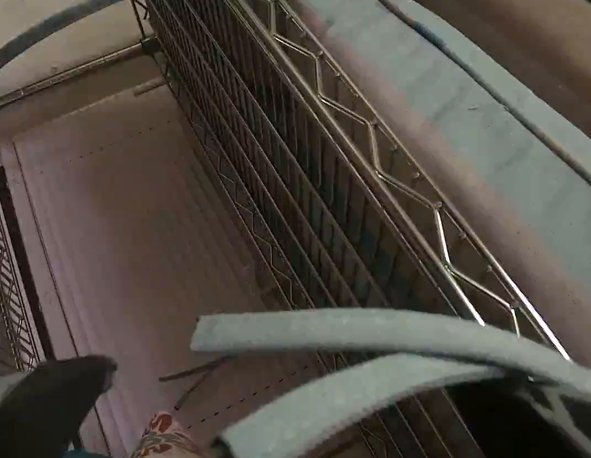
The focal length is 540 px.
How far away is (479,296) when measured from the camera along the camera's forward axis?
0.807 ft

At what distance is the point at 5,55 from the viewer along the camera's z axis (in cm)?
33.4

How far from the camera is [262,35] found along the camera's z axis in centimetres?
33.3

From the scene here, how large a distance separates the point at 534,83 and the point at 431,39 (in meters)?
0.07

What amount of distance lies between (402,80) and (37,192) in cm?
89.9

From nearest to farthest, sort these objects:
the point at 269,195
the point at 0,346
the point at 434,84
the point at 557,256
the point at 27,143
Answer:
1. the point at 557,256
2. the point at 434,84
3. the point at 269,195
4. the point at 0,346
5. the point at 27,143

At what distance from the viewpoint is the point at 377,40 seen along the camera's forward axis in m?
0.34

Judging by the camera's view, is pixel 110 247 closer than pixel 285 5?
No

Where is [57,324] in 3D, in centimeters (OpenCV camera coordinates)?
(-40.1, 16.1, 87.3)

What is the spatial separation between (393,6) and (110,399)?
70.1 cm

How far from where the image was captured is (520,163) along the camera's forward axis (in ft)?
0.92

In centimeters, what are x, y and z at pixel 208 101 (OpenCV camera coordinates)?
(-11.3, -16.8, 69.3)

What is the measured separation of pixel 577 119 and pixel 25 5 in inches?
47.88

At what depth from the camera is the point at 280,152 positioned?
469mm

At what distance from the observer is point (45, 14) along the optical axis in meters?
1.11

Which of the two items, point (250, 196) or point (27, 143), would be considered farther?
point (27, 143)

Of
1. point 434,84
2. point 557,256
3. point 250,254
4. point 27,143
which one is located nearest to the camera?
point 557,256

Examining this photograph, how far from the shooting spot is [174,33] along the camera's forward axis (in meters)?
0.73

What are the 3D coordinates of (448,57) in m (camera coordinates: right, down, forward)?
(0.097, -0.108, 0.333)

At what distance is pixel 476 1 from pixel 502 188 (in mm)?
181

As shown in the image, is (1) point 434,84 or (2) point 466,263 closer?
(2) point 466,263

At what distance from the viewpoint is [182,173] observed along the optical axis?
40.07 inches

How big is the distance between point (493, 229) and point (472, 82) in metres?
0.10
